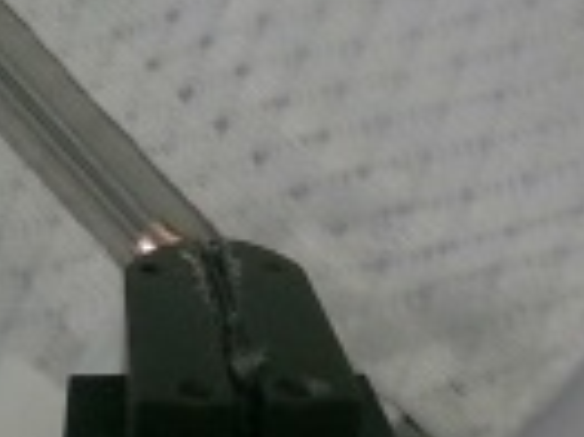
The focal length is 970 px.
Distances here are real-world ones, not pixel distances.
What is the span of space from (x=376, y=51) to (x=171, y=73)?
0.029m

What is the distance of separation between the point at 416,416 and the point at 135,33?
69 mm

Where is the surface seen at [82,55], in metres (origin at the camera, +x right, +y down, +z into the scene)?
(-0.031, -0.024, 0.142)

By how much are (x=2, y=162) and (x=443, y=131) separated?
2.37 inches

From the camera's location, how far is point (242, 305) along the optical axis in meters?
0.086

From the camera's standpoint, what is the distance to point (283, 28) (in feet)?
0.455

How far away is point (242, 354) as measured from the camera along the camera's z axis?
0.080 m

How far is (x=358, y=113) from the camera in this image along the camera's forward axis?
131 mm

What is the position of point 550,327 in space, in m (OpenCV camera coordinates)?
(0.029, 0.013, 0.116)

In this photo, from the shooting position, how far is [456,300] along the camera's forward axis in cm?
11.9

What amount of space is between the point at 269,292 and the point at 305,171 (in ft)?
0.138

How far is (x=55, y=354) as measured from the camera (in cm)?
11.3

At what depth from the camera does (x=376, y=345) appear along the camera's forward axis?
11.7 cm

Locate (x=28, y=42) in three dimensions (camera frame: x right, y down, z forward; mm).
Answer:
(-40, -26, 143)

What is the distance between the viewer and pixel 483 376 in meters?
0.115

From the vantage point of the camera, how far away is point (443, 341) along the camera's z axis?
0.117m

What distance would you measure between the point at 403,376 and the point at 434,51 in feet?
0.146

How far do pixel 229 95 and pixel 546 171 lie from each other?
0.139 ft
